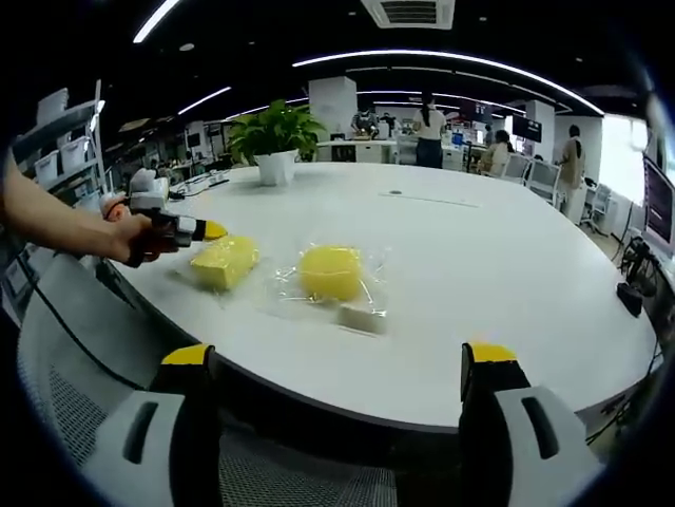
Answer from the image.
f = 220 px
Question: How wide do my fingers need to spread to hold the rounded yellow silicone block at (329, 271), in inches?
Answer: Approximately 3.0 in

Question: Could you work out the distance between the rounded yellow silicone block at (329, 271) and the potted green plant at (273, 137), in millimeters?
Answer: Approximately 643 mm

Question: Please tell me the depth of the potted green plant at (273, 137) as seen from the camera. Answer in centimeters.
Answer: Approximately 68.9 cm

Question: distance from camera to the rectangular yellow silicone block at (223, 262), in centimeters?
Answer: Approximately 27.3 cm

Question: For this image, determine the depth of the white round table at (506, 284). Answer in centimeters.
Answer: Approximately 25.9 cm

